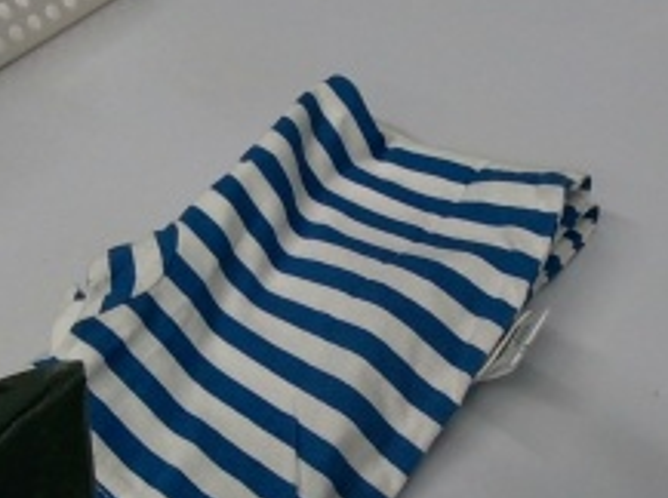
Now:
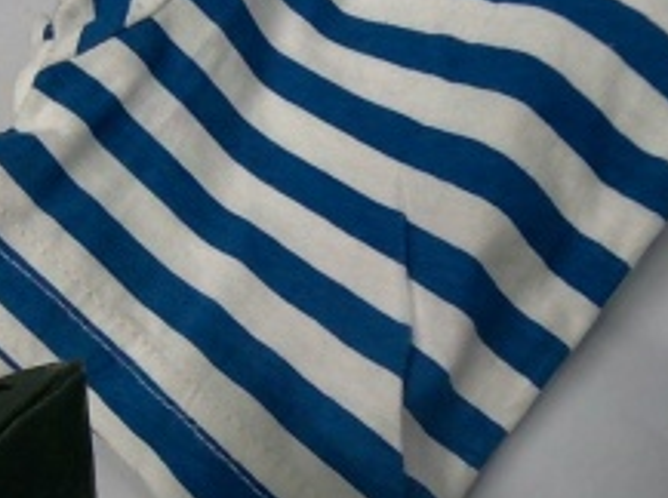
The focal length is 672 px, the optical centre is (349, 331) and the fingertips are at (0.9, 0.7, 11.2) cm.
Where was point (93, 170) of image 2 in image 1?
[104, 385]
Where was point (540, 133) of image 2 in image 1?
[373, 375]
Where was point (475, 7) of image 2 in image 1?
[341, 298]
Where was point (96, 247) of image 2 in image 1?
[104, 433]
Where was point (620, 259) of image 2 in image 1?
[418, 447]
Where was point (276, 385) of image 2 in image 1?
out of view
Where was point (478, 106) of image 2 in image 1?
[341, 357]
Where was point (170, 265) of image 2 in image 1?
[150, 446]
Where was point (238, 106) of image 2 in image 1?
[198, 347]
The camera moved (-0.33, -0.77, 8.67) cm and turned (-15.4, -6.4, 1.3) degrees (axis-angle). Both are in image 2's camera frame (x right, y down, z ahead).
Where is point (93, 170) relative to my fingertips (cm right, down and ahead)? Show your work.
In image 1: (104, 385)
Lens distortion: small
With the camera's turn undone = (104, 385) rotated by (15.4, 6.4, -1.3) degrees = (183, 208)
Parallax in x = 183 - 93 = 90 px
Pixels from centre = 183 - 349 = -166 px
Depth = (focal length * move right - pixels from centre * move ahead) / parallax = (672 * (-0.33) - (-166) * 8.67) / 90 = (-221.76 - (-1439.22)) / 90 = 1217.46 / 90 = 13.5 cm
Right of the camera = (x - centre x) * depth / focal length = (93 - 349) * 13.5 / 672 = -5.1 cm
Down from the camera = (y - centre y) * depth / focal length = (170 - 331) * 13.5 / 672 = -3.2 cm
From the fingertips = (right, down, depth) - fingertips = (-5.1, -3.2, 13.5) - (0.9, 0.7, 11.2) = (-6.0, -3.9, 2.3) cm
Between the fingers? no
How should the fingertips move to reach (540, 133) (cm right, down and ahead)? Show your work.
In image 1: (373, 375)
Lens distortion: small
With the camera's turn undone = (373, 375) rotated by (15.4, 6.4, -1.3) degrees = (449, 190)
Parallax in x = 449 - 540 = -91 px
Pixels from centre = 449 - 349 = 100 px
Depth = (focal length * move right - pixels from centre * move ahead) / parallax = (672 * (-0.33) - 100 * 8.67) / (-91) = (-221.76 - 867) / (-91) = -1088.76 / (-91) = 12.0 cm
Right of the camera = (x - centre x) * depth / focal length = (540 - 349) * 12.0 / 672 = 3.4 cm
Down from the camera = (y - centre y) * depth / focal length = (133 - 331) * 12.0 / 672 = -3.5 cm
From the fingertips = (right, down, depth) - fingertips = (3.4, -3.5, 12.0) - (0.9, 0.7, 11.2) = (2.5, -4.2, 0.8) cm
Between the fingers? no
